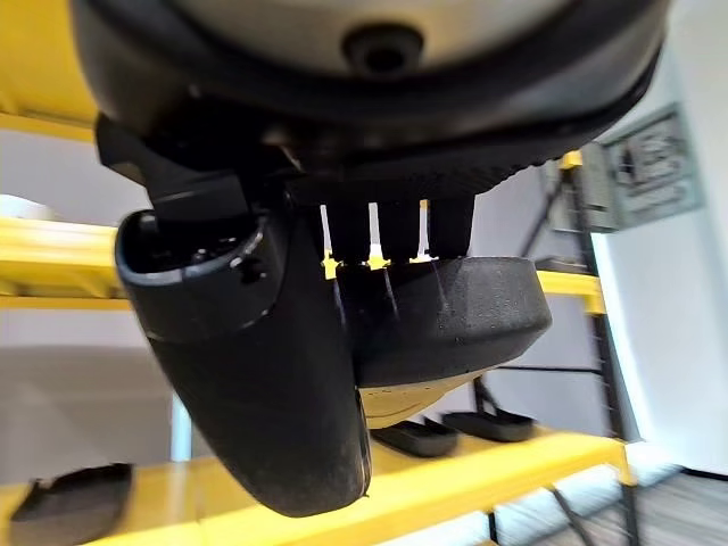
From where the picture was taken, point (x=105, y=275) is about 43.2 centimeters away.
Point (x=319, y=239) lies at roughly 7.4 centimeters from the camera.
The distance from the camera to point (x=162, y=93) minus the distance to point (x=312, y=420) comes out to -2.8 centimeters.
